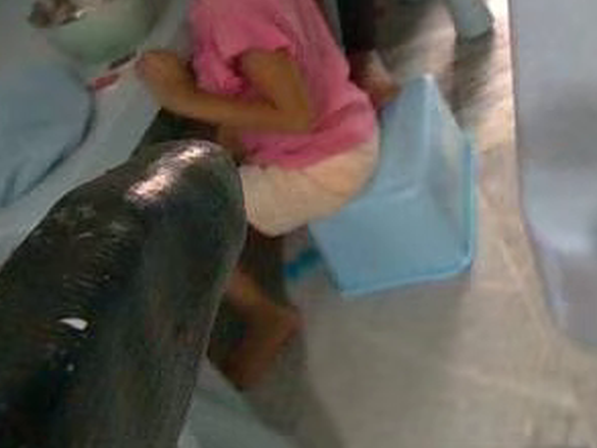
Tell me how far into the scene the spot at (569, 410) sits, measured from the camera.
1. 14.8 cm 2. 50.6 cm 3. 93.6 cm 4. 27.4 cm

3. 93.6 cm

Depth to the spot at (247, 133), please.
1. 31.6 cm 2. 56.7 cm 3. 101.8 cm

3. 101.8 cm

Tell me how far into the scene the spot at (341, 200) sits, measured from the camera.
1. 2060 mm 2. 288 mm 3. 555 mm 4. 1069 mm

4. 1069 mm

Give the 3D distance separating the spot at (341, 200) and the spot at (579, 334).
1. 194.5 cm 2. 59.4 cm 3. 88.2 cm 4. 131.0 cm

3. 88.2 cm

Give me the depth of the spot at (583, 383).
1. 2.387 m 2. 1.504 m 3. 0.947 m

3. 0.947 m

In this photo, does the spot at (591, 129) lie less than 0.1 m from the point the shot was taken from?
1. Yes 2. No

2. No

